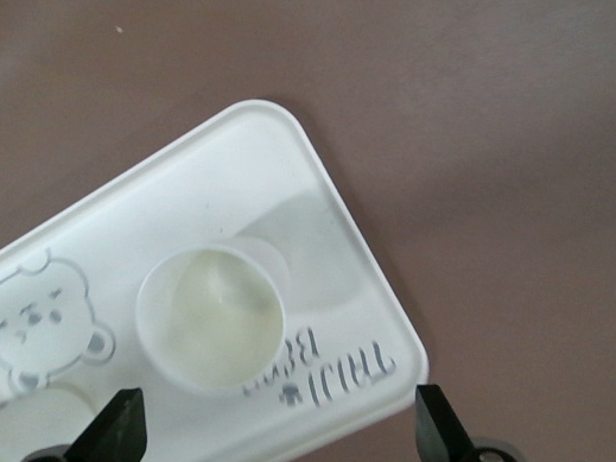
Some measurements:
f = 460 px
**Please report the distance between the fingertips and the cup @ x=209, y=315. (in centimetres)**
14.2 centimeters.

